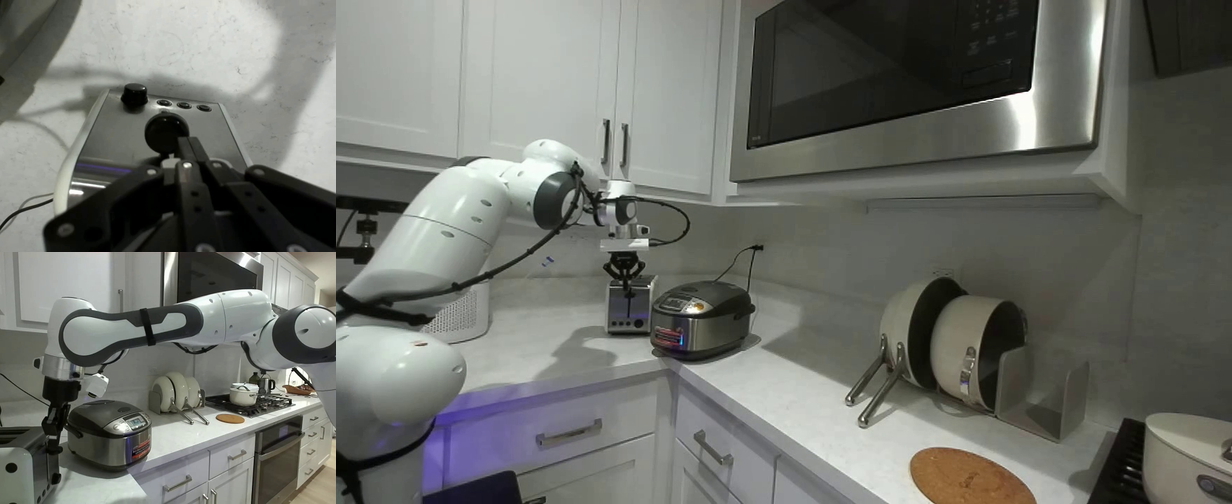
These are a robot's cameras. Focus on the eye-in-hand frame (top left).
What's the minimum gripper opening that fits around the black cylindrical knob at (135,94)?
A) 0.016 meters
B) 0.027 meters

B) 0.027 meters

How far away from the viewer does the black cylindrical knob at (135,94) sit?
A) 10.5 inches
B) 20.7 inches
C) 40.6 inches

A) 10.5 inches

